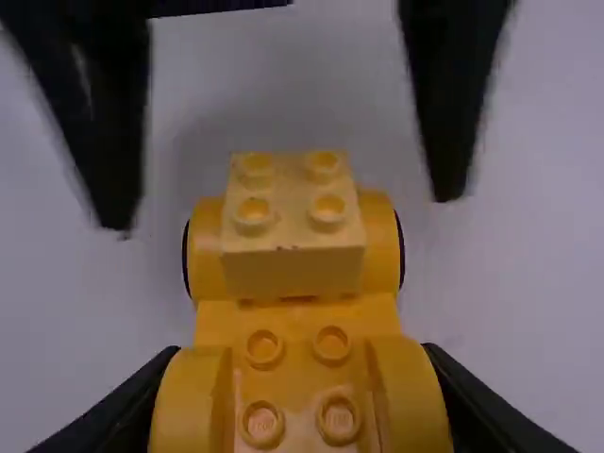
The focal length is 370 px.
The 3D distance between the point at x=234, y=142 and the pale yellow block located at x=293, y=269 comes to 4.2 inches.
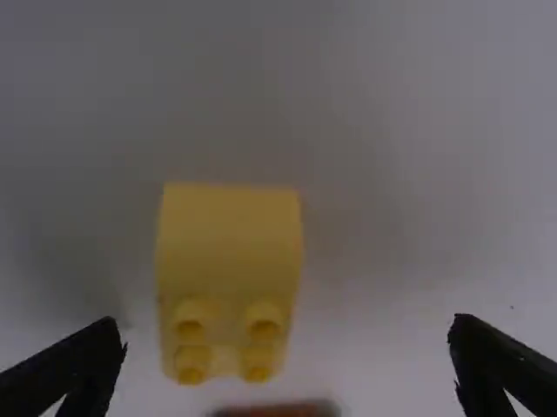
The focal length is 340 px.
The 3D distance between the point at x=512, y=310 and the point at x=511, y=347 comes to 2.5 inches.
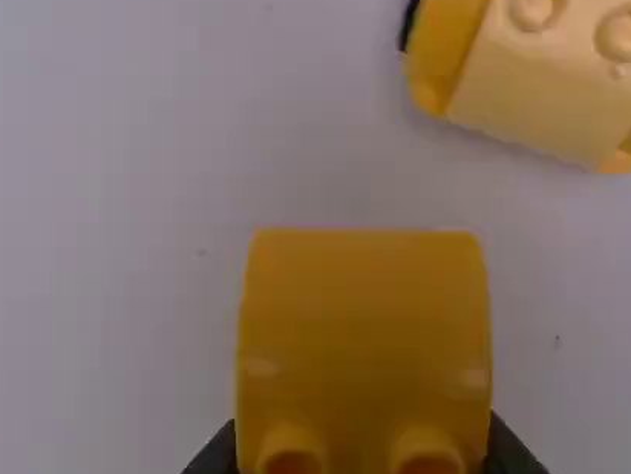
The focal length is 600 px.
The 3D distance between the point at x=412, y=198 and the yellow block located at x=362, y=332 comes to 3.2 inches.
